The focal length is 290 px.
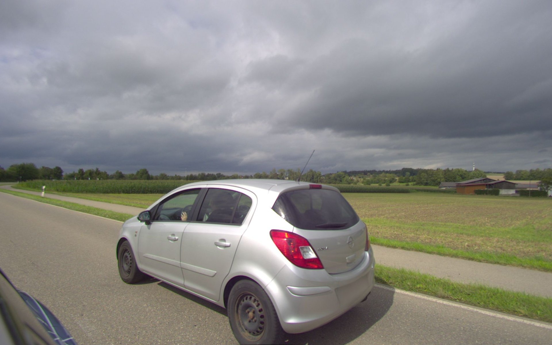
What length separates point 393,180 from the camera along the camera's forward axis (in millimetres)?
1963

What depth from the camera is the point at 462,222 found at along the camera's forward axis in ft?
66.0

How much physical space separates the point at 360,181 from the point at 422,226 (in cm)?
1843

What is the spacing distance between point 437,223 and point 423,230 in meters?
4.95

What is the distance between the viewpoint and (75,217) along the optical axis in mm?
11581

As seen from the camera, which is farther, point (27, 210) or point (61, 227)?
point (27, 210)

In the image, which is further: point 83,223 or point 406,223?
point 406,223

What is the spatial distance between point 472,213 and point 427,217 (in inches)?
335

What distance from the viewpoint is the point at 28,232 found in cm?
797

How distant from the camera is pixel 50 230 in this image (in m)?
8.38

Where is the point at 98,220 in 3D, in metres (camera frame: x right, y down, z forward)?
(-6.49, 1.80, 10.72)

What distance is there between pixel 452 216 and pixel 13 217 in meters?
29.8

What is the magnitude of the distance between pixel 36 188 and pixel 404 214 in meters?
63.5

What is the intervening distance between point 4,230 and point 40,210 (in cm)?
700

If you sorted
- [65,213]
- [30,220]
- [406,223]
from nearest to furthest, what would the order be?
[30,220]
[65,213]
[406,223]

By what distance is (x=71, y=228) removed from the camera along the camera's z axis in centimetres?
870

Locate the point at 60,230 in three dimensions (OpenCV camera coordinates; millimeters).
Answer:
(-6109, 1664, 8308)

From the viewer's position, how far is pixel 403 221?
2021cm

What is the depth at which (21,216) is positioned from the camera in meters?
11.7

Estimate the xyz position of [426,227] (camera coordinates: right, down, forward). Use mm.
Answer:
(8941, 3155, 16538)

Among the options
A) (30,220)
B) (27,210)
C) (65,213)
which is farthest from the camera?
(27,210)

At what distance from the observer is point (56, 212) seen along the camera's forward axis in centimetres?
1332
